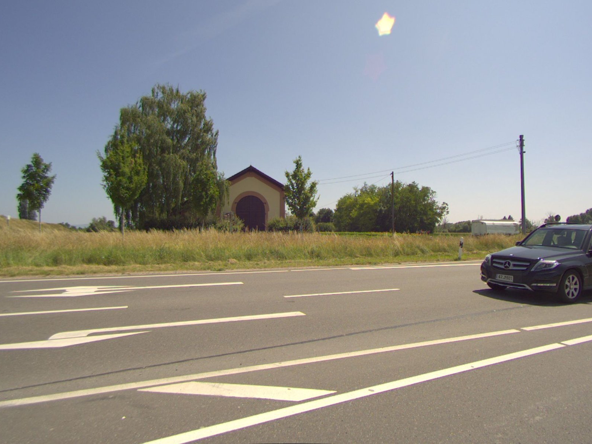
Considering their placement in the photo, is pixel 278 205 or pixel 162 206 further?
pixel 278 205

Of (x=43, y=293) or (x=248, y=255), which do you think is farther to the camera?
(x=248, y=255)

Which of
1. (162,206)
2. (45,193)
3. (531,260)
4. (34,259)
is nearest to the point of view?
(531,260)

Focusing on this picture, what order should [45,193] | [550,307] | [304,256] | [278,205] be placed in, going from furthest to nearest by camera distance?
[278,205] → [45,193] → [304,256] → [550,307]

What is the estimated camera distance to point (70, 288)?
7832mm

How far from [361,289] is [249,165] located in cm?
3732

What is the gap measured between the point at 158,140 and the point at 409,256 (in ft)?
90.5

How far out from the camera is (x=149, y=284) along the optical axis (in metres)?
8.45

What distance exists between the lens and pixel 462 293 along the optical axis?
8.13 m

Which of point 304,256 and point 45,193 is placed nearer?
point 304,256

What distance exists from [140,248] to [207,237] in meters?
2.92

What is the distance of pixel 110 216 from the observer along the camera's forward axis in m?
36.9

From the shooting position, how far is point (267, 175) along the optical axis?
4443 centimetres

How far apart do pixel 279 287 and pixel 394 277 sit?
12.0ft

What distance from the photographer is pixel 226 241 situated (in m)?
18.4

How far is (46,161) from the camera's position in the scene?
23.7 meters

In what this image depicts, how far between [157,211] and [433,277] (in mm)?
35545

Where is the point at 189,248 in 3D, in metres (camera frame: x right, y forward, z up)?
(-4.30, 14.62, -1.02)

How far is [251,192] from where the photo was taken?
44938 mm

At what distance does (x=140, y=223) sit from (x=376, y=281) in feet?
123

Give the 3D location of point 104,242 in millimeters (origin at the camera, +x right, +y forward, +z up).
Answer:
(-7475, 14160, -781)

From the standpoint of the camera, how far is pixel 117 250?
44.6 ft

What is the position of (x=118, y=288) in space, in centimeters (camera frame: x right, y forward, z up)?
(-385, 785, -138)
